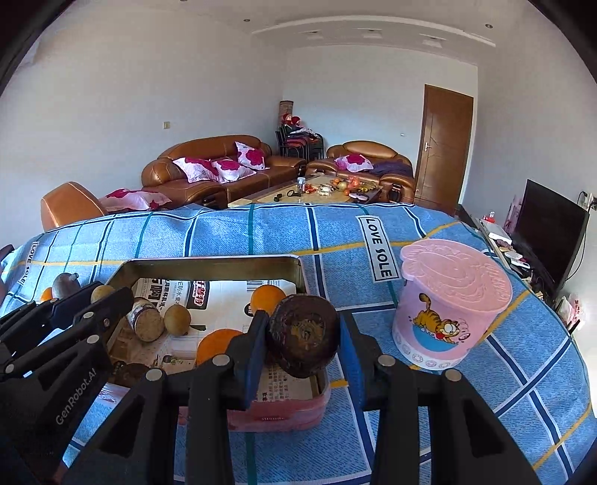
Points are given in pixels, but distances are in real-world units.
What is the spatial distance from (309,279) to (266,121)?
4.023 meters

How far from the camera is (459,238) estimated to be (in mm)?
252

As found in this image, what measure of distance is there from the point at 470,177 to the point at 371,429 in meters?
4.211

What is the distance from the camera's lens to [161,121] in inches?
74.10

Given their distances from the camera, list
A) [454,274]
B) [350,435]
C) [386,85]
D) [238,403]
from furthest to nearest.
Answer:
[386,85], [454,274], [350,435], [238,403]

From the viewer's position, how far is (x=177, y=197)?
5.284ft

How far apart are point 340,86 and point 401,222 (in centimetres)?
414.3

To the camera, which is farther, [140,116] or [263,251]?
[140,116]

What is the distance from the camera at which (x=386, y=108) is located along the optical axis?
307.4cm

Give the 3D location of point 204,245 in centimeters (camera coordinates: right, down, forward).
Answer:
(-11.6, -1.4, 25.9)

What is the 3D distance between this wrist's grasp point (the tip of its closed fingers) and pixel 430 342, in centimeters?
10.3

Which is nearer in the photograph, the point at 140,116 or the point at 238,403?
the point at 238,403

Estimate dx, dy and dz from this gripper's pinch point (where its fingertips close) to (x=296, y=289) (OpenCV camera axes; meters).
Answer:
(-0.006, -0.002, 0.111)

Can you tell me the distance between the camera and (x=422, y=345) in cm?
15.3

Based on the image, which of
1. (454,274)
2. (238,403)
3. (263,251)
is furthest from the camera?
(263,251)

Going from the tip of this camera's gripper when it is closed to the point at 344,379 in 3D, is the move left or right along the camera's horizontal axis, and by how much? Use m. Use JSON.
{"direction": "right", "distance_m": 0.032}

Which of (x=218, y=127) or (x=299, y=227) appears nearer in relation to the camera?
(x=299, y=227)

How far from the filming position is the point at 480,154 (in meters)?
2.491

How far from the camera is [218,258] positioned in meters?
0.218

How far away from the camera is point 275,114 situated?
3.596 m

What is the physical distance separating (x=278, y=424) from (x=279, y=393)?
3.6cm

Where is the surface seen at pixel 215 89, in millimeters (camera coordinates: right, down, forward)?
(-1150, -2257, 2329)

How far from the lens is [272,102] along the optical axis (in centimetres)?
342.3

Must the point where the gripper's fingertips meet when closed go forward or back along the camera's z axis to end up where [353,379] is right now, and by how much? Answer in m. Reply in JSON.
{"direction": "back", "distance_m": 0.055}

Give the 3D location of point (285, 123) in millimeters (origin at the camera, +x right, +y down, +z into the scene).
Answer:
(-269, -2261, 3418)

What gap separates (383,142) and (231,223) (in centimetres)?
392.1

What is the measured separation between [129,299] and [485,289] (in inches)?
9.88
